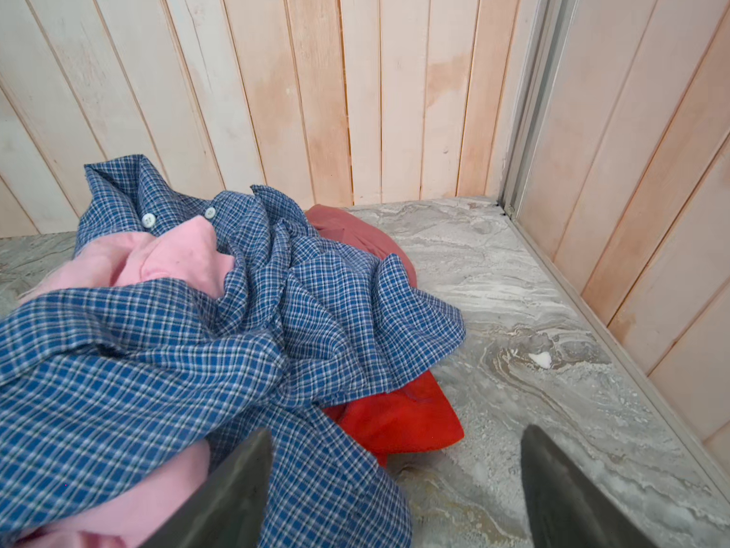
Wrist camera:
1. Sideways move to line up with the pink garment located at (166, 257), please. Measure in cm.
15.7 cm to the left
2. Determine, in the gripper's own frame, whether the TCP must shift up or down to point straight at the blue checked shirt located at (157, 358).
down
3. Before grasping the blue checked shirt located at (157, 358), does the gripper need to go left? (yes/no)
yes
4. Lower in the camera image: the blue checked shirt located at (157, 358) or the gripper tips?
the gripper tips
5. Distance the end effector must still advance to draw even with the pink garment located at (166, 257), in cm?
13.9 cm
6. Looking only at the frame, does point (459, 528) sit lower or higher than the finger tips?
lower
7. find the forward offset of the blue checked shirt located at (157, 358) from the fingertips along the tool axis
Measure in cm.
6.7 cm
